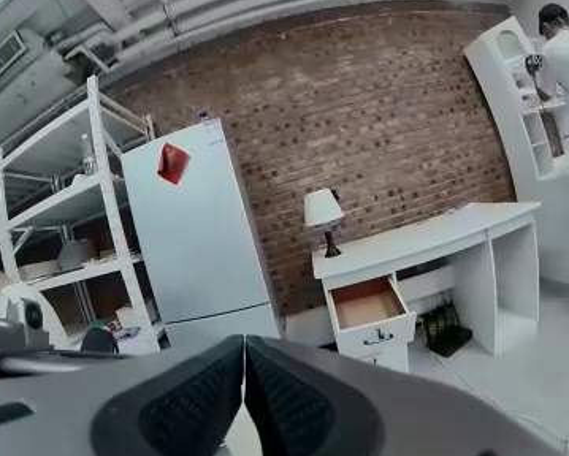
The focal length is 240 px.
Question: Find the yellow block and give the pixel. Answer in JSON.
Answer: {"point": null}

